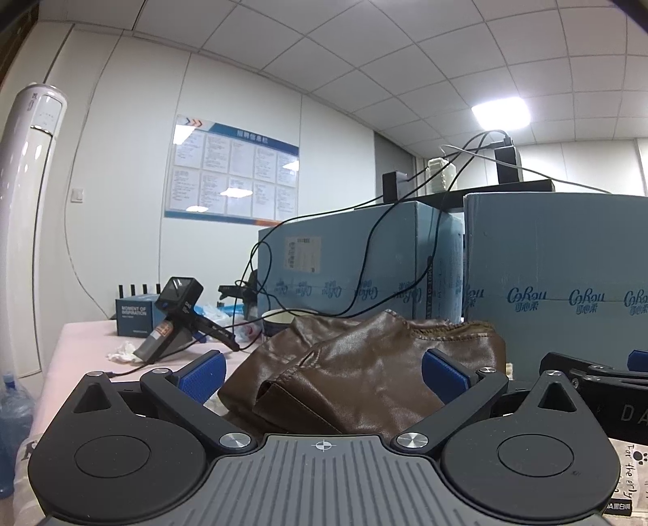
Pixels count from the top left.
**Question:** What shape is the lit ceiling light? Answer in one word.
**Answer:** Rectangular

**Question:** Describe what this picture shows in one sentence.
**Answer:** A black and grey gripper faces a table with a pink cover, holding a crumpled brown leather-like item, blue boxes and tangled black cables, in a white-walled room.

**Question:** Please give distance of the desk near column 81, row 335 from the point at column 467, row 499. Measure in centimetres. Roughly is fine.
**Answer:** 83 cm

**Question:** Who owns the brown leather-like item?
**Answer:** The photo can't tell.

